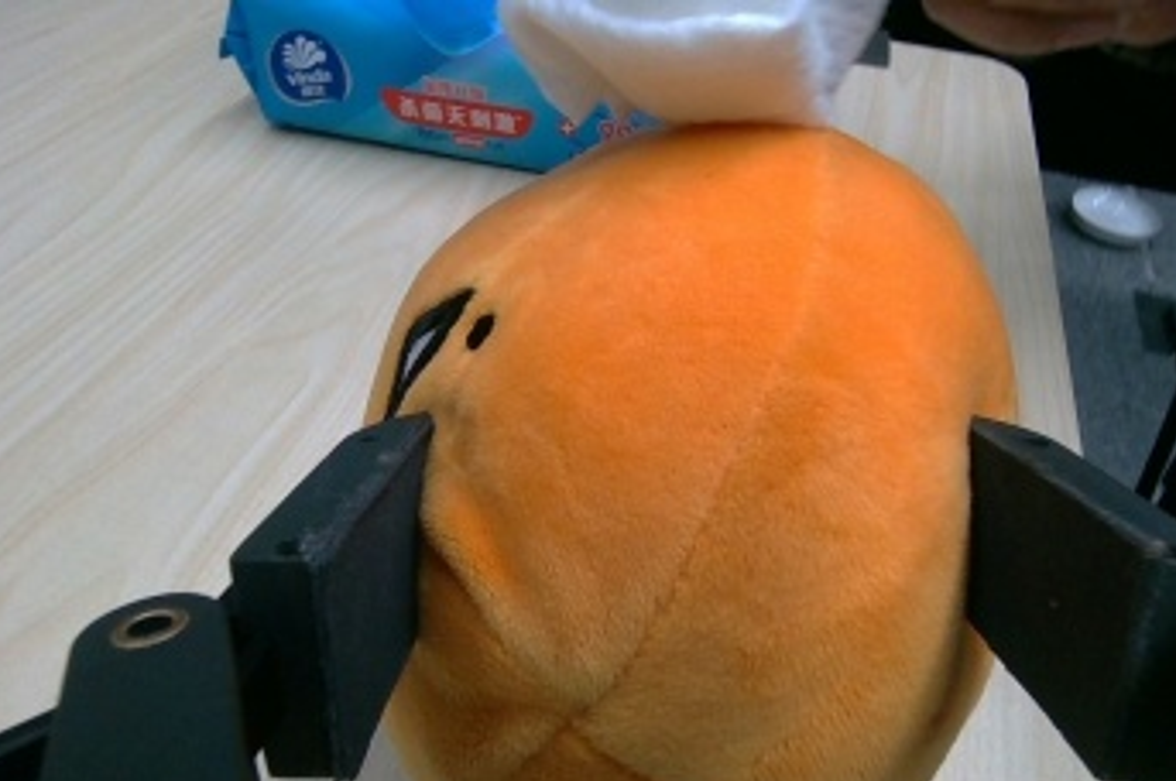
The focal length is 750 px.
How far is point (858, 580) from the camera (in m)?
0.07
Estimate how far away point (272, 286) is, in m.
0.25
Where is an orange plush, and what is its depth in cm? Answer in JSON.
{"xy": [697, 347], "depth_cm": 7.2}
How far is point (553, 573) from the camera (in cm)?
6.9
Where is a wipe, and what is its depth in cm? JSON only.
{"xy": [697, 59], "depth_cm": 9.5}
